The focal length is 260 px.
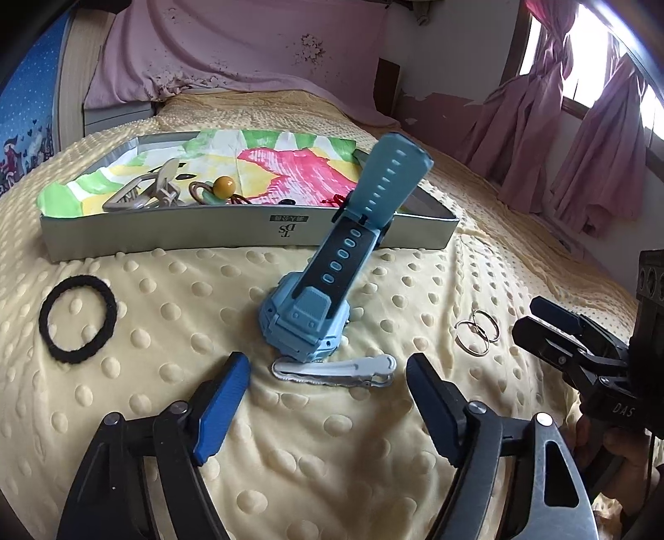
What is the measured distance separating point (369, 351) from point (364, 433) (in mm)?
43

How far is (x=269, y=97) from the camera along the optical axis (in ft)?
2.969

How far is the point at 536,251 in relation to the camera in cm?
52.1

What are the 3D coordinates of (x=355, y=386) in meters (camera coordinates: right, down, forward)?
(0.013, 0.044, 0.111)

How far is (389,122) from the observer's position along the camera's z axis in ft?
4.021

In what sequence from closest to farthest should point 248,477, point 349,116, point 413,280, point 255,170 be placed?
1. point 248,477
2. point 413,280
3. point 255,170
4. point 349,116

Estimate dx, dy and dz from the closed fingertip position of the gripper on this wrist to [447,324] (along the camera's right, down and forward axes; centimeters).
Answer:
(7.7, -1.2, 2.0)

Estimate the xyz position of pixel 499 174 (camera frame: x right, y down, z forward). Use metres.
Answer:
(0.704, -0.473, 0.803)

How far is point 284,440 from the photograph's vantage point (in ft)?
0.285

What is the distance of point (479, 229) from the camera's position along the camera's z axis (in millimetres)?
327

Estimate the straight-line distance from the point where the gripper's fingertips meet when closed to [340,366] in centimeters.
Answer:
1.7

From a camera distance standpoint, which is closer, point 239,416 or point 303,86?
point 239,416

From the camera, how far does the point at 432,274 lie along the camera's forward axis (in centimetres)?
18.5

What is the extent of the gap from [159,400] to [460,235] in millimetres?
326

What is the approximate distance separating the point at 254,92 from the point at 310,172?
3.349 ft

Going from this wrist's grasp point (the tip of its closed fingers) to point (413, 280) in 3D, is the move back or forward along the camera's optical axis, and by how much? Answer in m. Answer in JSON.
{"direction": "forward", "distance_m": 0.040}

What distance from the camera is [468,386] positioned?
11.6 cm

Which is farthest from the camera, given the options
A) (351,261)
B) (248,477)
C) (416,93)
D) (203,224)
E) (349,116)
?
(416,93)

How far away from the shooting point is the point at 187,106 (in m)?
0.716

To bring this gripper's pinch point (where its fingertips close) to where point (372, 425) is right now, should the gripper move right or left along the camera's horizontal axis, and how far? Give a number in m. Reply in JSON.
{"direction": "right", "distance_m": 0.019}

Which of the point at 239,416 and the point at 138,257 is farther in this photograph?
the point at 138,257

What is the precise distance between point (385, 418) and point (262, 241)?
12.3 cm

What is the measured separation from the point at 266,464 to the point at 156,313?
8.5 centimetres

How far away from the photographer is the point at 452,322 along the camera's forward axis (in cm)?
15.2

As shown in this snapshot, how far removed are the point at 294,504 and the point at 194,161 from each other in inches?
13.37

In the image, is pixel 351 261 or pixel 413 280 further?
pixel 413 280

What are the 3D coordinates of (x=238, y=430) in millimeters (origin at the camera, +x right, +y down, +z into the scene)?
(-35, 55, 85)
